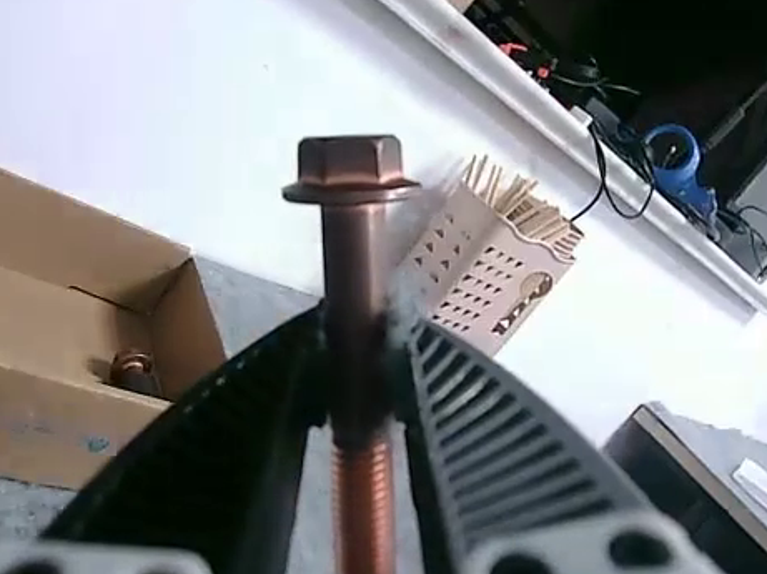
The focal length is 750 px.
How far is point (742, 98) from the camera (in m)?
1.376
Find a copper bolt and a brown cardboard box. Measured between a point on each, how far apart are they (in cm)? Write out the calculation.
Copper bolt: at (133, 366), depth ≈ 36.8 cm
Brown cardboard box: at (7, 290), depth ≈ 38.1 cm
Gap across the image ≈ 7.7 cm
Depth gap = 38.1 - 36.8 = 1.3 cm
Total distance = sqrt(gap across the image^2 + depth gap^2) = sqrt(7.7^2 + 1.3^2) = 7.8 cm
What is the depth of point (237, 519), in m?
0.085
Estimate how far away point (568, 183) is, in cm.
80.5
